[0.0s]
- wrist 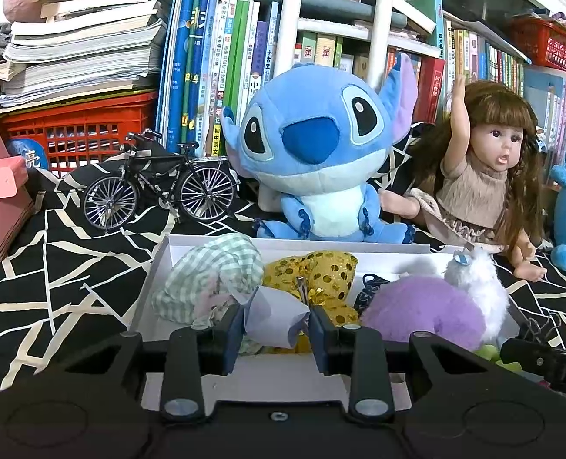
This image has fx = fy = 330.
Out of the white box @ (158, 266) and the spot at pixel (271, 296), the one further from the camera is the white box @ (158, 266).
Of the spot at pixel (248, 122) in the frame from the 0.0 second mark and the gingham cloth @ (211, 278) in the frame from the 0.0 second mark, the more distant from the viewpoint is the spot at pixel (248, 122) in the frame from the 0.0 second mark.
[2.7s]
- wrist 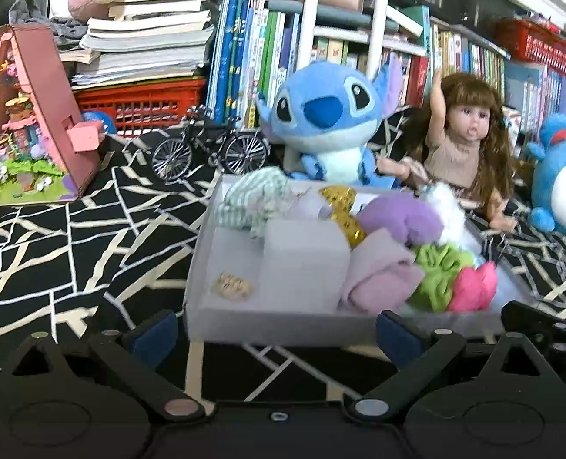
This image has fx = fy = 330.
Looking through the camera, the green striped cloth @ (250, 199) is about thirty-two centimetres away.
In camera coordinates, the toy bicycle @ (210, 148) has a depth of forty-seven centimetres.
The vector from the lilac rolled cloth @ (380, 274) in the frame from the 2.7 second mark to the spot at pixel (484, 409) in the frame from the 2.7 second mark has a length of eighteen centimetres.
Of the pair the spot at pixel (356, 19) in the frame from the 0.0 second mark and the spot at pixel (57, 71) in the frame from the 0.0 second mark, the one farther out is the spot at pixel (356, 19) in the frame from the 0.0 second mark.
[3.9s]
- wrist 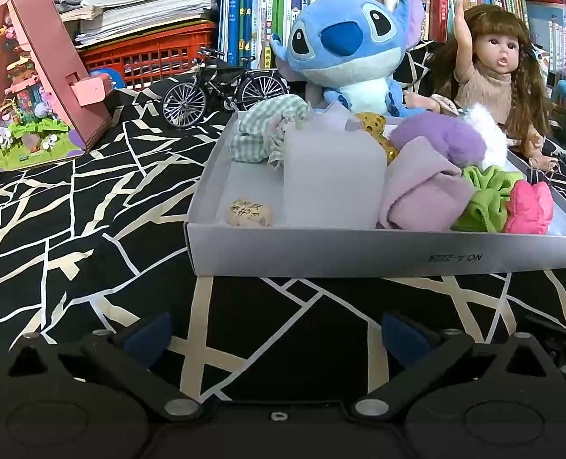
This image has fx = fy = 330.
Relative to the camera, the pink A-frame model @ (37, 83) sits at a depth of twenty-nine centimetres.
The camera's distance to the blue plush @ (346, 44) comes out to thirty-two centimetres.
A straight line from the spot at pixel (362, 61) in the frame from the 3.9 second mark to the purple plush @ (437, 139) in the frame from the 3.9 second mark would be sixteen centimetres long.
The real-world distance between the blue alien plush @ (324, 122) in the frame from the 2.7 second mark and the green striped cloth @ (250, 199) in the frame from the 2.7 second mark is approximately fourteen centimetres.
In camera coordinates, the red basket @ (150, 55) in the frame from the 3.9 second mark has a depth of forty centimetres.
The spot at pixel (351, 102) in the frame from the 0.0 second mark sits twenty-six centimetres from the camera.
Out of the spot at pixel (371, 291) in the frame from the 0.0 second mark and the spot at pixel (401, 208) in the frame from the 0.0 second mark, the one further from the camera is the spot at pixel (401, 208) in the frame from the 0.0 second mark.
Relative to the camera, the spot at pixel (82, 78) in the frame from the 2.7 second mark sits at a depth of thirty-nine centimetres.
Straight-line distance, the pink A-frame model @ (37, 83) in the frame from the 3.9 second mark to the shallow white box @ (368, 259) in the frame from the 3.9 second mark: forty-two centimetres.
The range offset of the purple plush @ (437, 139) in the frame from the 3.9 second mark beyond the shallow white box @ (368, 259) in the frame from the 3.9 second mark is six centimetres.
